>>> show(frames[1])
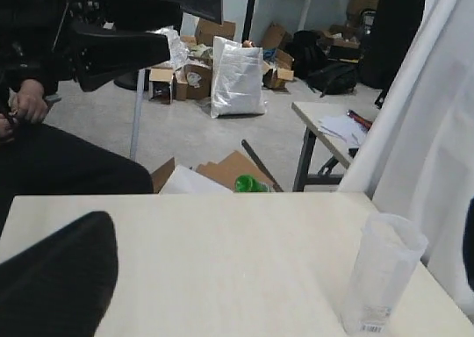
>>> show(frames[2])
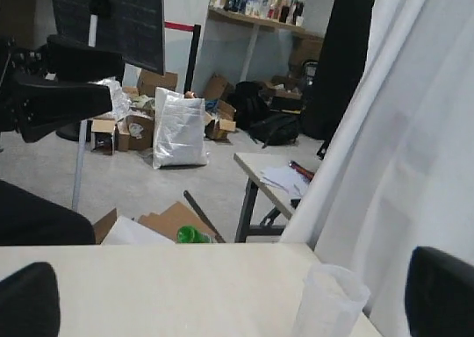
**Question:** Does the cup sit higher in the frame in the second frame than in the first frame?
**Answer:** no

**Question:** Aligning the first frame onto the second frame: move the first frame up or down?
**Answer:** down

